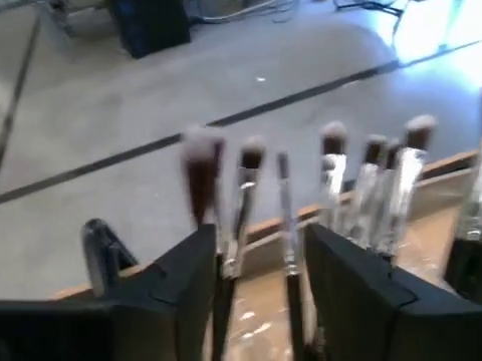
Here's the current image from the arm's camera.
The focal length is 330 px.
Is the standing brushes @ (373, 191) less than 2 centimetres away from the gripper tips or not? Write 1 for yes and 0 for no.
0
